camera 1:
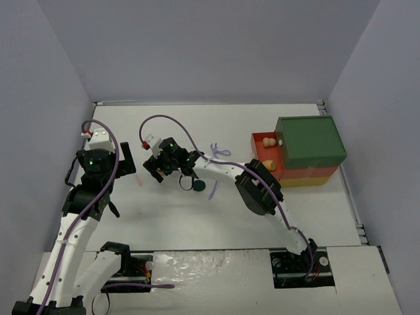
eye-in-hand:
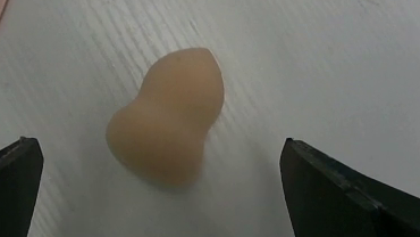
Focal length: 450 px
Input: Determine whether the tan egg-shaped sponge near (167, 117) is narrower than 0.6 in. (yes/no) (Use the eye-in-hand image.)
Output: no
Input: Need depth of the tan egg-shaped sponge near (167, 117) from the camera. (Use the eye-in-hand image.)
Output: 6.3 in
